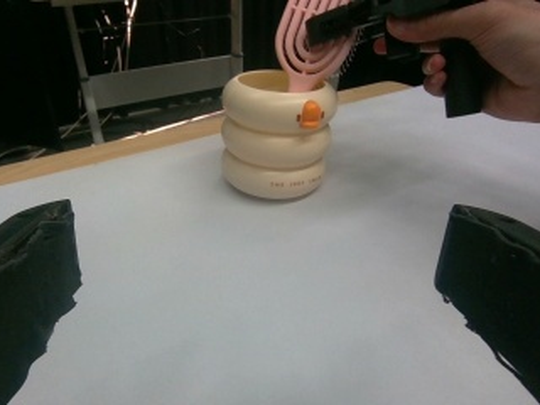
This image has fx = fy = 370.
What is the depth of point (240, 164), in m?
0.333
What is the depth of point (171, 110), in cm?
222.0
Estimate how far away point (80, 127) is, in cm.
184.8
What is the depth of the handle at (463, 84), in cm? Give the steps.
Real size: about 5.4 cm
Edges: (461, 41), (466, 114)
Size in the image = sqrt((466 - 461)^2 + (114 - 41)^2) = 73 px
Distance = focal length * real size / size in the image = 370 * 5.4 / 73 = 27.4 cm
